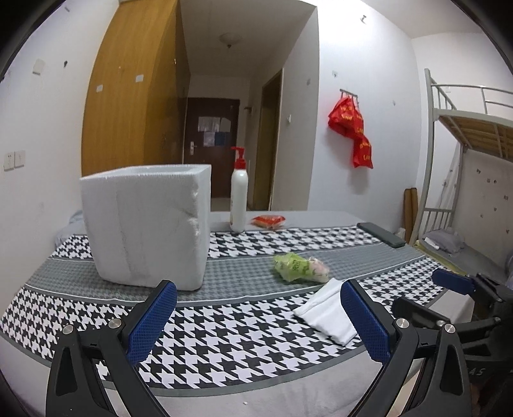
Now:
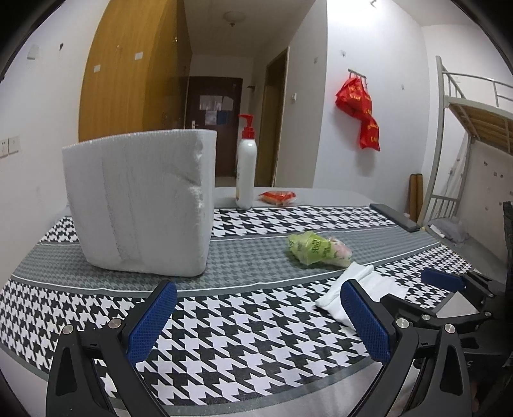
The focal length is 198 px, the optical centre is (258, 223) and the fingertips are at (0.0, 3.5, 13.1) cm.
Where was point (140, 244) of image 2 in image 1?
[147, 263]
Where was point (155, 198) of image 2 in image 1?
[161, 227]
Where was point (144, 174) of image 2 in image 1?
[152, 208]
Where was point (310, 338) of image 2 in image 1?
[287, 340]
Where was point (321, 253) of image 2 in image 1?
[300, 271]
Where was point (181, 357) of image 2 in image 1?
[181, 352]
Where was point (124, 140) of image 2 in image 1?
[135, 179]
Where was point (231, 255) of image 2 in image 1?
[224, 273]
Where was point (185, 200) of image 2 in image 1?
[185, 229]
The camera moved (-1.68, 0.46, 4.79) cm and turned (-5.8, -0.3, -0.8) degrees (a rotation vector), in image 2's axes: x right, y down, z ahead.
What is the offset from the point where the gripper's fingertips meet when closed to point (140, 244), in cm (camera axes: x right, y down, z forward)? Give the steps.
Same point in image 1: (147, 263)
Lens distortion: too large to triangulate
Depth ≈ 18.9 cm
Right of the camera ≈ -13.0 cm
Down from the camera ≈ 2.4 cm
From the fingertips = (right, down, depth) − fingertips = (-13.0, 2.4, 18.9) − (0.0, 3.5, 13.1) = (-13.0, -1.1, 5.8) cm
Would the fingertips close on that exact spot? no
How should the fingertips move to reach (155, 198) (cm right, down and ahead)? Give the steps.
Same point in image 1: (161, 227)
Lens distortion: too large to triangulate
Depth ≈ 17.1 cm
Right of the camera ≈ -9.9 cm
Down from the camera ≈ -2.4 cm
From the fingertips = (right, down, depth) − fingertips = (-9.9, -2.4, 17.1) − (0.0, 3.5, 13.1) = (-9.9, -5.9, 4.0) cm
Would the fingertips close on that exact spot? no
